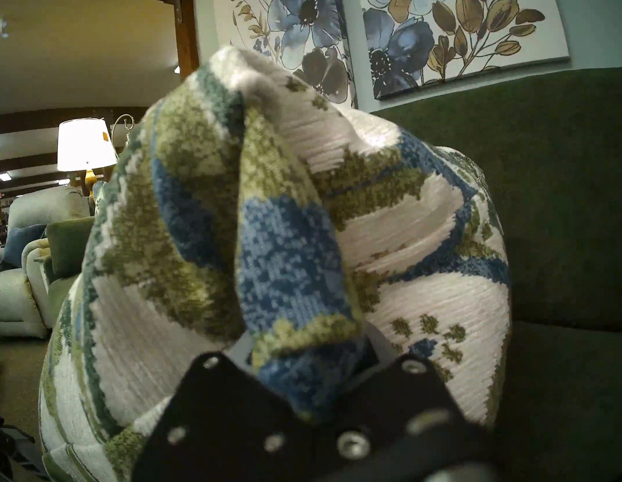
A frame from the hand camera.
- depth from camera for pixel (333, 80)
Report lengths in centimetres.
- about 105.4 centimetres
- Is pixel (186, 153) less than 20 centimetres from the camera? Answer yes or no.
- yes
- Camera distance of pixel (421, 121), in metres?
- about 0.556 metres
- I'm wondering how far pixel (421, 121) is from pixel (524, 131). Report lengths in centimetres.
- about 20.0 centimetres
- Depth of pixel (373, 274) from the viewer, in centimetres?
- about 10.9 centimetres
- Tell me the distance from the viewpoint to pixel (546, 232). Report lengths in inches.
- about 15.2 inches
